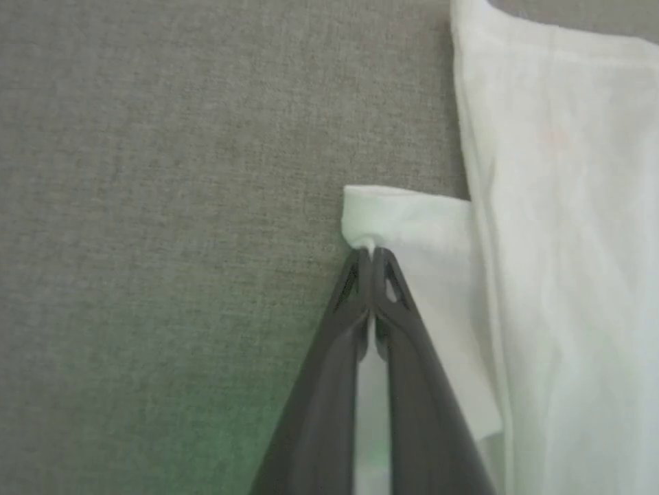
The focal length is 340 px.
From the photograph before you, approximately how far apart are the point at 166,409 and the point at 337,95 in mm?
118

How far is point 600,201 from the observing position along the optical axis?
0.115 metres

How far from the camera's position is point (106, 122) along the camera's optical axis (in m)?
0.114

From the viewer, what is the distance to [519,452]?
101mm

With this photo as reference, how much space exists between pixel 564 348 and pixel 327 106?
115mm

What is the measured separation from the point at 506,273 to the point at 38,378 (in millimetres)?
150

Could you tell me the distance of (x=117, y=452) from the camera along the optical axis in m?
0.107

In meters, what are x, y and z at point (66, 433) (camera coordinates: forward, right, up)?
(0.107, -0.080, -0.057)

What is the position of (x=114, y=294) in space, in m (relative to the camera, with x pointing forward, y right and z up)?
(0.111, -0.067, -0.015)

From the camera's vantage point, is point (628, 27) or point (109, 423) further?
point (628, 27)

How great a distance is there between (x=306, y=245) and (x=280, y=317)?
24mm

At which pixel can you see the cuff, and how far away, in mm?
[401,214], 111 mm

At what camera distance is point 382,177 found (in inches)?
4.59

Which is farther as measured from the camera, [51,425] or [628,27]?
[628,27]

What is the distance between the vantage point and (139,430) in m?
0.108

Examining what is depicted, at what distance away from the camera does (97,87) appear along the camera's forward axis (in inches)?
4.55

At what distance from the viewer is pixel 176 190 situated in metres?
0.112
